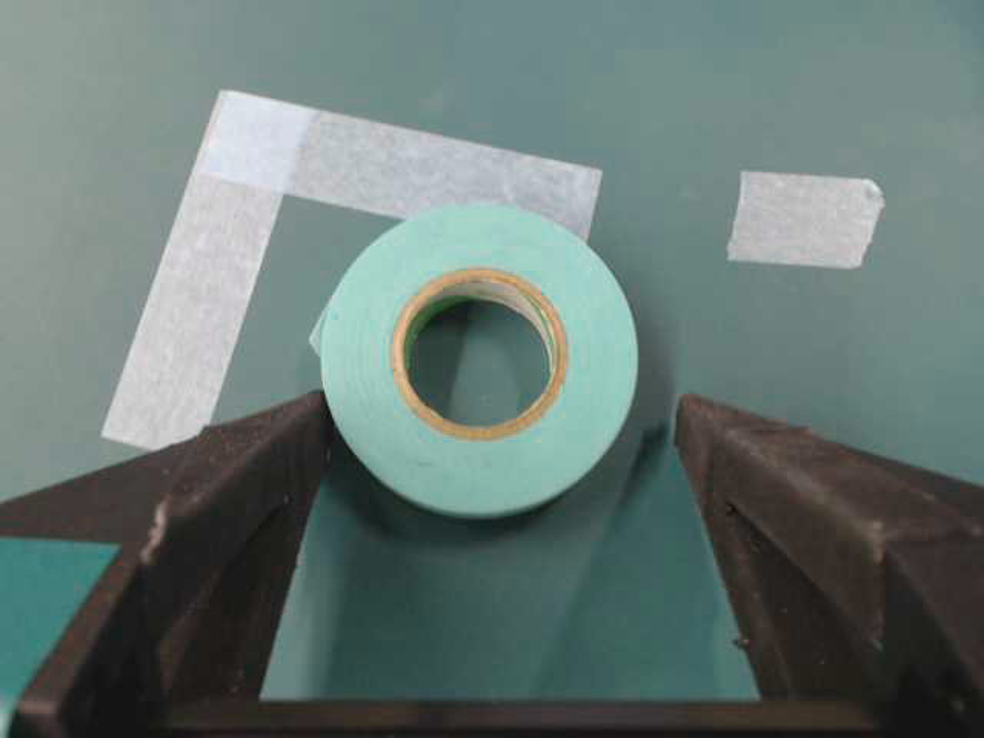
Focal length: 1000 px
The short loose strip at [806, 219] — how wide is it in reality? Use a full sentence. The true width of the short loose strip at [806, 219] is 1.8 cm.
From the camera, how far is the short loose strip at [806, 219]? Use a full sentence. Along the camera's viewing axis, the short loose strip at [806, 219] is 18.6 cm out.
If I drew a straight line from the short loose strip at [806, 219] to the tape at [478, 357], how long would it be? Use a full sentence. The vector from the short loose strip at [806, 219] to the tape at [478, 357] has a length of 6.7 cm.
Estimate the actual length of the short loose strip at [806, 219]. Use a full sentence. The overall length of the short loose strip at [806, 219] works out to 2.6 cm.
